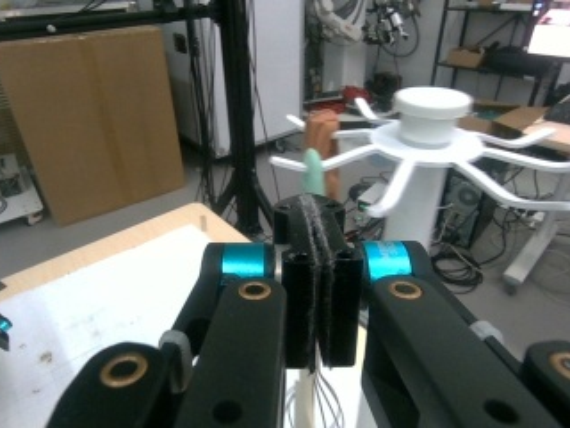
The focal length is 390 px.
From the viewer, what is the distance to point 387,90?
3.221 meters

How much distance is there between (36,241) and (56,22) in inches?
45.26

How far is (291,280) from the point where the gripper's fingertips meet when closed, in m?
0.031

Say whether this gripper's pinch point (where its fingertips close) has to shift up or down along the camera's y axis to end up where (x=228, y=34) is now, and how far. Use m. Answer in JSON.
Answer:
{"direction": "up", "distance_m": 0.643}

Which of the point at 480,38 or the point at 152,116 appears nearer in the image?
the point at 152,116

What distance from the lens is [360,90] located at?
299.0 centimetres

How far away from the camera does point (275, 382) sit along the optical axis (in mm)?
50

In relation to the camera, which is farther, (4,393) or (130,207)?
(130,207)

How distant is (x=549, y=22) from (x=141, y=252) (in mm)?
1643

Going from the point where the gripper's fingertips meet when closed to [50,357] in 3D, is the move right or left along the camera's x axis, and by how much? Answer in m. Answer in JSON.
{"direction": "left", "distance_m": 0.348}

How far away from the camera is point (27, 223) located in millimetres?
1944

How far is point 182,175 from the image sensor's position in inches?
88.61

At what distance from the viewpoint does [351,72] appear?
305.1cm

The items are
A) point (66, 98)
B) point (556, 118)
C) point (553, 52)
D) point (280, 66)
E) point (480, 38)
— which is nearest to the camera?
point (556, 118)

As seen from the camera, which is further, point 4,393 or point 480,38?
point 480,38

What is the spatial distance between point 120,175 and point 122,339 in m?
1.626

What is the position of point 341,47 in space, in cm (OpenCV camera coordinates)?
(41.8, -125.0, 291.8)

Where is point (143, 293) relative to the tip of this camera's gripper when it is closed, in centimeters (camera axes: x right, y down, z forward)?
(-24.9, 13.1, 54.8)

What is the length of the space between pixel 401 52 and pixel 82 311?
3277mm

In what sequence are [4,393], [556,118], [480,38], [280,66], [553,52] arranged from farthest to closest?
[480,38] > [280,66] > [553,52] > [556,118] > [4,393]

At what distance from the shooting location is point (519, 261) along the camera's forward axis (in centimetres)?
159.0

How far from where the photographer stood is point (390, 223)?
159mm

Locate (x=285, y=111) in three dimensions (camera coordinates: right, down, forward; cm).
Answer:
(0.4, -69.9, 264.5)

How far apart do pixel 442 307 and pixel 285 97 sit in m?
2.648

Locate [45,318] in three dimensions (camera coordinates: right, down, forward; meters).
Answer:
(-0.393, 0.171, 0.614)

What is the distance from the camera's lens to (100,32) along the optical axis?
1.707m

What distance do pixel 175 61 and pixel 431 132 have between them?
7.988ft
